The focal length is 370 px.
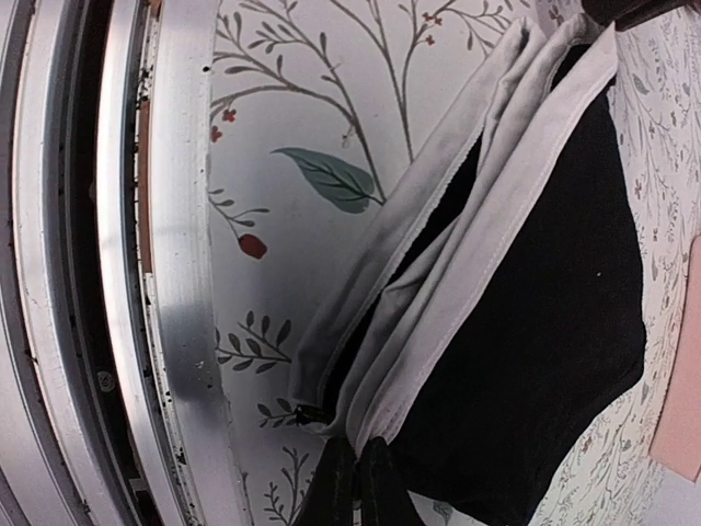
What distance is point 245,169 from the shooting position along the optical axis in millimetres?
101

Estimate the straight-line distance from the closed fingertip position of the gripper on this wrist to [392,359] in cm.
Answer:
3.0

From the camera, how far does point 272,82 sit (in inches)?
3.96

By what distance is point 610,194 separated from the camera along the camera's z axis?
0.166 metres

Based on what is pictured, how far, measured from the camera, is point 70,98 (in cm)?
8.4

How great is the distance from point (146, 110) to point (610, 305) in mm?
237

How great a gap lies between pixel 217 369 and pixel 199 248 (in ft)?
0.122

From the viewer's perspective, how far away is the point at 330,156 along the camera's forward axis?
0.111m

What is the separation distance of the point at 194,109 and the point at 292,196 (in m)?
0.039

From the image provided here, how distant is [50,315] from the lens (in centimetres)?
8.1

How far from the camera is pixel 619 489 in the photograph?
30.0 centimetres

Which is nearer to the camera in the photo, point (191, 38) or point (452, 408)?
point (191, 38)

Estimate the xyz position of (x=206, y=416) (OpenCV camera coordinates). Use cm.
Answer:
(-4.7, 5.0, 10.7)

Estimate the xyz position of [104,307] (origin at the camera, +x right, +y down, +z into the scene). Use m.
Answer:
(-0.075, 0.014, 0.095)

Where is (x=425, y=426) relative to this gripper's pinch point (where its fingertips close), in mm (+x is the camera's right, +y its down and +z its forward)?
(26, 11, 37)

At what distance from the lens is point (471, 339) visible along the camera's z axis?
0.447 ft

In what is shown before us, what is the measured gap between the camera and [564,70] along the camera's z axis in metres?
0.139

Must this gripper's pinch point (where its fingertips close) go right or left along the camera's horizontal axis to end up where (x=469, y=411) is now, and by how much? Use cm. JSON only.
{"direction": "right", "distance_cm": 4.7}

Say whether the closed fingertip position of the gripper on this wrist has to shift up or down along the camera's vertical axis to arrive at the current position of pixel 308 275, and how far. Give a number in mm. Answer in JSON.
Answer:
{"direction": "up", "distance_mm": 48}

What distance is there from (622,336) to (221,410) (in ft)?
0.734

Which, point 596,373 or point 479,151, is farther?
point 596,373

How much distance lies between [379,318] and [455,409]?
0.055 m

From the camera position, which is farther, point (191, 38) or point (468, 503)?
point (468, 503)

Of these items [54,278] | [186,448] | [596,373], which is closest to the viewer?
[54,278]

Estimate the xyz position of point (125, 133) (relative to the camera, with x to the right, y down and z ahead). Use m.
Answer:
(-0.067, -0.038, 0.092)

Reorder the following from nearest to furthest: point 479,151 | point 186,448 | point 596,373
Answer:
point 186,448 < point 479,151 < point 596,373

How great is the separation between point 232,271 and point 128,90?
6.5 centimetres
